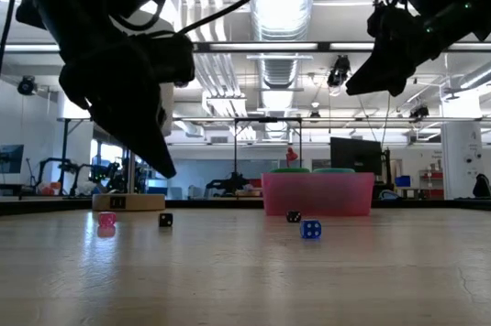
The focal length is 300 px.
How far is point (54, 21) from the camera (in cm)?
27.1
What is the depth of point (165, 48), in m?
0.293
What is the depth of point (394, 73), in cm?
43.9
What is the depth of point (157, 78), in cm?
32.0
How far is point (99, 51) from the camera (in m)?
0.213
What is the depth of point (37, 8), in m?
0.279
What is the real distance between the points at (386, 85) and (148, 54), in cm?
36.5
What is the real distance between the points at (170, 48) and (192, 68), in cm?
3.0
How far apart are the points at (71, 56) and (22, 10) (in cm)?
7.8
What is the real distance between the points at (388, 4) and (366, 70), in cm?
9.9
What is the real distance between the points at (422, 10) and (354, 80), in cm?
16.3
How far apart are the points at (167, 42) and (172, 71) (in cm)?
2.9
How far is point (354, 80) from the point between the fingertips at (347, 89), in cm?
2.4
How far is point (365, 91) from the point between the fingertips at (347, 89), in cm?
3.2
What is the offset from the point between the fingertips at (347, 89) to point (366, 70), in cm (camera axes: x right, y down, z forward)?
2.1, -2.1, -3.1
